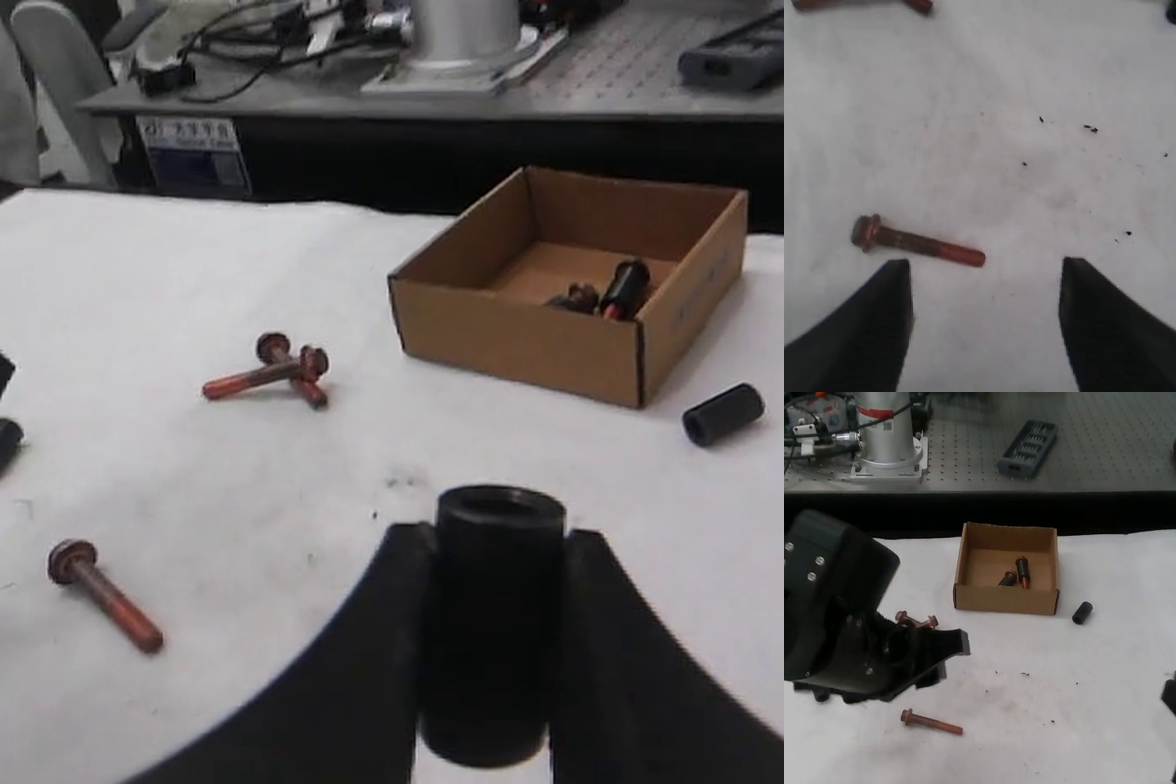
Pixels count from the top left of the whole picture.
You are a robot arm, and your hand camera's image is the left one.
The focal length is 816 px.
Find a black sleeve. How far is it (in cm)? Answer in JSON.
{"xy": [496, 651], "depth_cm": 10.4}
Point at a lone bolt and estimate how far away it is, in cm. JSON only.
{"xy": [104, 594], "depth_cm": 33.7}
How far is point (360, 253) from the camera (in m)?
0.590
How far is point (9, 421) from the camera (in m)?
0.444
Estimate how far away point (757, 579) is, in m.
0.312
